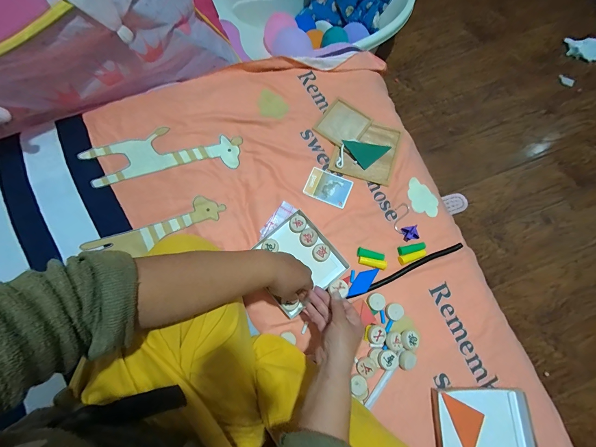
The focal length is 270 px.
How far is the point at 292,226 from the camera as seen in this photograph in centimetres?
57.6

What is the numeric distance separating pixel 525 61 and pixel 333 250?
58.20 inches

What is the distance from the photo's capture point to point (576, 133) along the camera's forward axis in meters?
1.178

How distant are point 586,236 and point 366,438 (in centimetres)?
128.7

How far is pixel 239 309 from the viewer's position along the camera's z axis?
16.79 inches

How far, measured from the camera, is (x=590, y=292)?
1016 mm

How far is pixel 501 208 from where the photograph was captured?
3.606 feet

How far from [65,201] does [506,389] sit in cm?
97.7

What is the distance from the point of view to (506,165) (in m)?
1.145

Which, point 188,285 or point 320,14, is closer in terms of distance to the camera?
point 188,285

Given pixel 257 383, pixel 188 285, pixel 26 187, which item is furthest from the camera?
pixel 26 187

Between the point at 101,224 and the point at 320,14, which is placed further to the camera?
the point at 320,14

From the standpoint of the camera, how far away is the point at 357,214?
23.50 inches

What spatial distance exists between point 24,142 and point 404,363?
0.983 m

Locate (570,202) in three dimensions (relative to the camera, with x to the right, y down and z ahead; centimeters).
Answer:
(113.0, -8.5, 110.8)

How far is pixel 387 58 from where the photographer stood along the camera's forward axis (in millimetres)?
1241

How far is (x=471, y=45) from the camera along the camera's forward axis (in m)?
1.285

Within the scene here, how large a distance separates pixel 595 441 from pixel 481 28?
174.0 centimetres

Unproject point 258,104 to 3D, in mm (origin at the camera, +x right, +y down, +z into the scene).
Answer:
(-95, -290, 650)

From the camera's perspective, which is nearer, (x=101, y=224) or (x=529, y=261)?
(x=101, y=224)

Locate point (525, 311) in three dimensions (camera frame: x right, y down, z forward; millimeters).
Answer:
(852, 329, 1002)

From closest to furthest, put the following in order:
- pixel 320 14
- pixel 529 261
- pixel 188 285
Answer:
pixel 188 285 → pixel 529 261 → pixel 320 14

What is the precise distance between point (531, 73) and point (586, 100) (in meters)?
0.266
